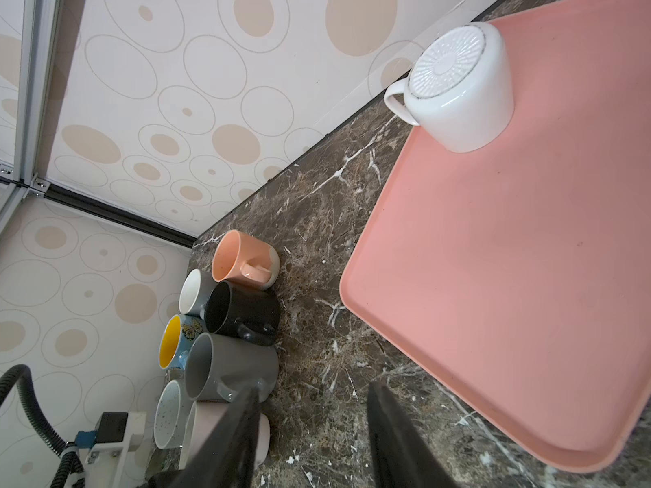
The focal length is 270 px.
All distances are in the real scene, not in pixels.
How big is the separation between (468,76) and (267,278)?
13.99 inches

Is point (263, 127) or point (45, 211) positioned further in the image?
point (45, 211)

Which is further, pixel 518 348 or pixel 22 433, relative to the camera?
pixel 22 433

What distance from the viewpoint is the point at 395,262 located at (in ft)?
1.114

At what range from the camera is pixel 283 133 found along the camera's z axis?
577 mm

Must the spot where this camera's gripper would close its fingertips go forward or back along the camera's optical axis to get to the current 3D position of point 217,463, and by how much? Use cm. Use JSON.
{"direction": "back", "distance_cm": 3.3}

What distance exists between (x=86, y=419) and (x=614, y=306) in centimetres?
92.2

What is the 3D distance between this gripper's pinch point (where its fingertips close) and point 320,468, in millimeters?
303

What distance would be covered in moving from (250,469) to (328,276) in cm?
32.7

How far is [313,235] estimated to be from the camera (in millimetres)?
467

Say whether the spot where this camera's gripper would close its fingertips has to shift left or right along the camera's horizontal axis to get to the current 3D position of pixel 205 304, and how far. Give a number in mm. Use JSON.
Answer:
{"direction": "left", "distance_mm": 210}

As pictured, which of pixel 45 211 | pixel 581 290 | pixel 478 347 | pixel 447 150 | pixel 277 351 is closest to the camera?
pixel 581 290

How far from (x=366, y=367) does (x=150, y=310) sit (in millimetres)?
719

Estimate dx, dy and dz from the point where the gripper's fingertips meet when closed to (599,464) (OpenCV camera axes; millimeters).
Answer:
(178, 81, 87)

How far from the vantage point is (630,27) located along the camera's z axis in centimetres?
25.3

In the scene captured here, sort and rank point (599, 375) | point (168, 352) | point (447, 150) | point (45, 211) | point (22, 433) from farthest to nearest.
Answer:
point (45, 211)
point (22, 433)
point (168, 352)
point (447, 150)
point (599, 375)

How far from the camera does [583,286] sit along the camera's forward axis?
0.221 m

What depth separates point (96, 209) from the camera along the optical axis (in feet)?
2.378

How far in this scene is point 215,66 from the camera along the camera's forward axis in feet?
1.493

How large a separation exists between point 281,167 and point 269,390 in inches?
17.72

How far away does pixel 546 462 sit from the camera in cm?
19.6

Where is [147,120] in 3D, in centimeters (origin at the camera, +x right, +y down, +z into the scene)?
(-36.2, -23.4, 53.5)

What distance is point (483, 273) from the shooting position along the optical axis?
0.890ft

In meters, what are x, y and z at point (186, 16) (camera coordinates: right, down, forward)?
(-0.206, -0.316, 0.392)

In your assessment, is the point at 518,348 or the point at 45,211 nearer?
the point at 518,348

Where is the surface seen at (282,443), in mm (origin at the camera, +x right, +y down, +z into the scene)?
(-60, 255, 372)

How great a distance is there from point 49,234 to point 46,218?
41 millimetres
